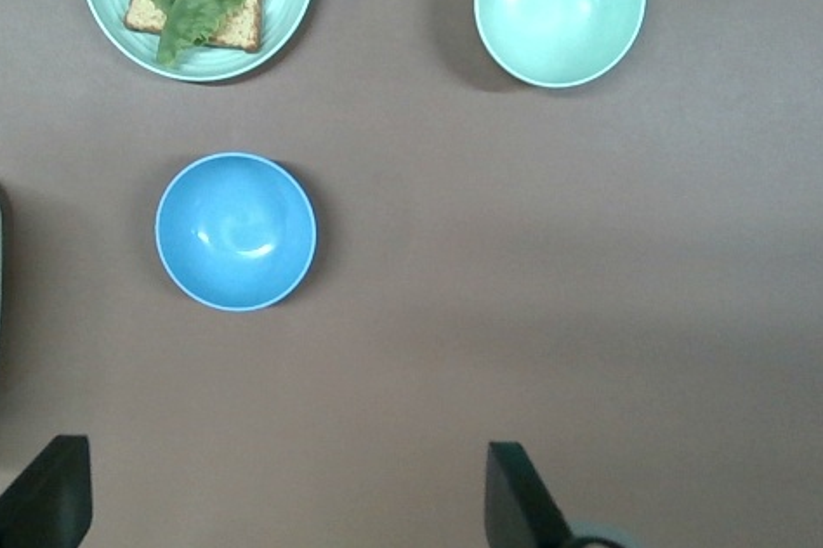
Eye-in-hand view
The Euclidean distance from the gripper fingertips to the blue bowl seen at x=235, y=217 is 44.8cm.
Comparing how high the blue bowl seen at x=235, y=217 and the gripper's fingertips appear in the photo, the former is higher.
